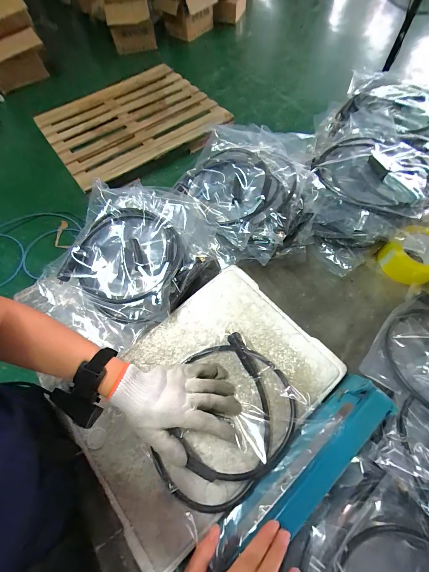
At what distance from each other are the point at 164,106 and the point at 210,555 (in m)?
2.821

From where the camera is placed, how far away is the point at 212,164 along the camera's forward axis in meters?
0.579

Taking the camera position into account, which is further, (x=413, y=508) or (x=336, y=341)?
(x=336, y=341)

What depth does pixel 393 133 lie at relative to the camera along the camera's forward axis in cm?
60.0

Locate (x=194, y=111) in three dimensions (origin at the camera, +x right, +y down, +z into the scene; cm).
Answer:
(-17.3, -152.3, 220.1)

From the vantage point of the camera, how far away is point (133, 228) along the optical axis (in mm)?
517

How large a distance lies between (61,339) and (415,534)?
0.526 m

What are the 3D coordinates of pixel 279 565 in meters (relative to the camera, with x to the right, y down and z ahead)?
(0.071, 0.304, 0.274)

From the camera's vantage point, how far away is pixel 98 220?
1.734 ft

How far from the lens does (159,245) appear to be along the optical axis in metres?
0.513

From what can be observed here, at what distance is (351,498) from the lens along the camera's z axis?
33.6 cm

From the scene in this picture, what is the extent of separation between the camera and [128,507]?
36.3 cm

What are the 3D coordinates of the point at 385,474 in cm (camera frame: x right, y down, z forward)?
(23.3, 25.7, 34.4)

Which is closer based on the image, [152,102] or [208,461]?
[208,461]

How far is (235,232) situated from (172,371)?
0.979 feet

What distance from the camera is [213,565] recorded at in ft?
1.028

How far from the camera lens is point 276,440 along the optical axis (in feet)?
1.272

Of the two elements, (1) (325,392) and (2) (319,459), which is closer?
(2) (319,459)

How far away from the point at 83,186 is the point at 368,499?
201.0cm

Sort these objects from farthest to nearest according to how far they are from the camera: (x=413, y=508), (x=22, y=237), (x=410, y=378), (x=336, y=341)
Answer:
(x=22, y=237)
(x=336, y=341)
(x=410, y=378)
(x=413, y=508)

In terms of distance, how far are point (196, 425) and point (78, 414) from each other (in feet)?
0.542

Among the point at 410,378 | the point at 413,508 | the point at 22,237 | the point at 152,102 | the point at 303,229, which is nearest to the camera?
the point at 413,508

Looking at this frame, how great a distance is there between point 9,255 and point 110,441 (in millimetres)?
1778
